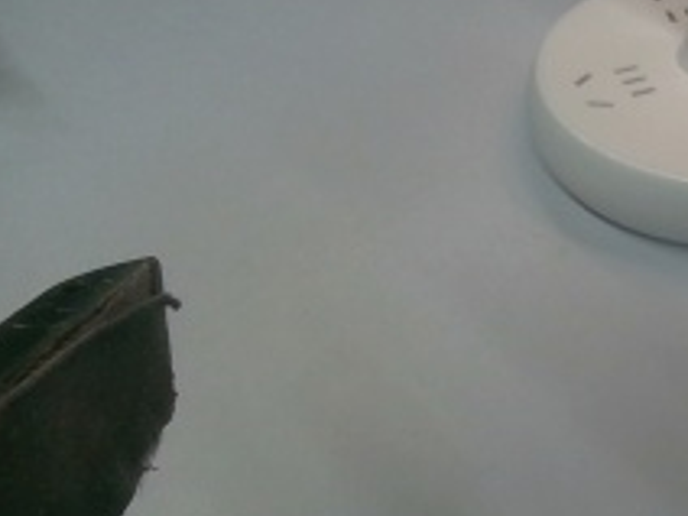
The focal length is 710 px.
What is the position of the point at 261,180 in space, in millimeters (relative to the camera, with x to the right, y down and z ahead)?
(-29, -29, 264)

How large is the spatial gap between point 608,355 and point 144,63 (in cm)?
24.8

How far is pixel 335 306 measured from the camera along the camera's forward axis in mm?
218

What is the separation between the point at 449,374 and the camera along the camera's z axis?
19.3 centimetres

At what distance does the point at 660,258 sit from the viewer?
0.20m

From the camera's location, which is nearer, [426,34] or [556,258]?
[556,258]

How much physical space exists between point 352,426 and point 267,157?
0.394 ft

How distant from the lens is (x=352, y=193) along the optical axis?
249 mm

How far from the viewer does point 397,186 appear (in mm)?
246

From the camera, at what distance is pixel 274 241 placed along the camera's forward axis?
0.24 m

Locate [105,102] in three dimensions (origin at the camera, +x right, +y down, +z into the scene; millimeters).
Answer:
(-101, -67, 319)

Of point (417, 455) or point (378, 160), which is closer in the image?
point (417, 455)

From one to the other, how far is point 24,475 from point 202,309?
0.17m

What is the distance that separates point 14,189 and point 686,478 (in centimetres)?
25.7

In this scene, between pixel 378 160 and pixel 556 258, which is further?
pixel 378 160

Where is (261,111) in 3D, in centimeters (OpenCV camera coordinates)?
(-3.2, -5.9, 29.2)

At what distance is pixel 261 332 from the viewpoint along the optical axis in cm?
21.8

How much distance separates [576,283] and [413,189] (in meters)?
0.07

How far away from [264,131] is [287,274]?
7.7cm

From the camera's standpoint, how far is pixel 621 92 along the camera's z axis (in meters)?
0.21

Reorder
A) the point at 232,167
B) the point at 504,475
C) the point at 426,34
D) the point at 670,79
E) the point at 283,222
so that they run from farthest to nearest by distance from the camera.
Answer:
the point at 426,34 → the point at 232,167 → the point at 283,222 → the point at 670,79 → the point at 504,475

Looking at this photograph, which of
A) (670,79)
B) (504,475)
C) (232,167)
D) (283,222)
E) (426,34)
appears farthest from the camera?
(426,34)

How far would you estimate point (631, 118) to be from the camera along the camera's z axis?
20.1cm
